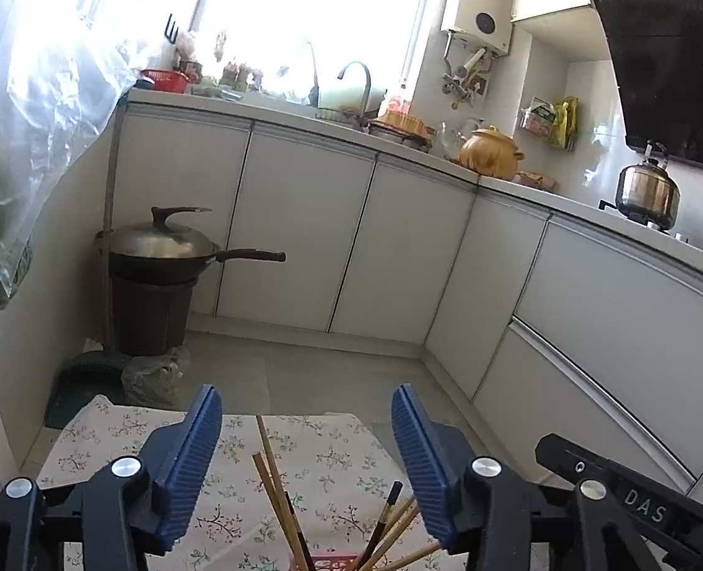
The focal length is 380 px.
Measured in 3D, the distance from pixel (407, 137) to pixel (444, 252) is 0.45 meters.
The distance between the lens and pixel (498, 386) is 1.07 meters.
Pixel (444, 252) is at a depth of 1.38 meters.
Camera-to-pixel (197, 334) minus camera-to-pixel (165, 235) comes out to 0.37 meters.
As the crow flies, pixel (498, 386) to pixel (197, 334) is 1.00 meters.
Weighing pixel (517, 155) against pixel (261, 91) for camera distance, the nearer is pixel (517, 155).
